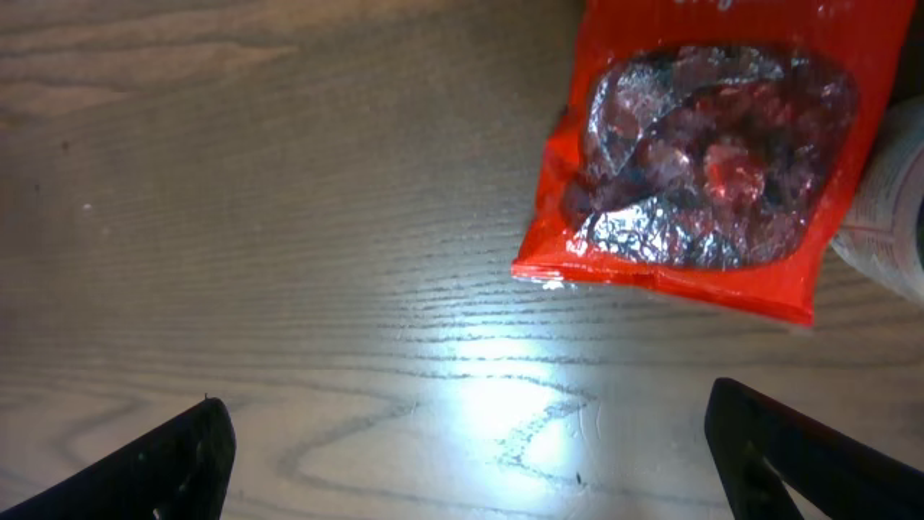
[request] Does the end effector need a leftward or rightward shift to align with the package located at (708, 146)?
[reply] right
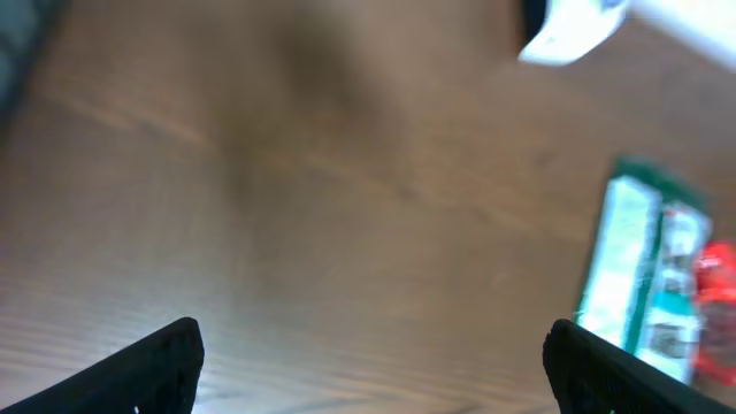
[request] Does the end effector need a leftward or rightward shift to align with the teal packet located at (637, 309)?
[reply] right
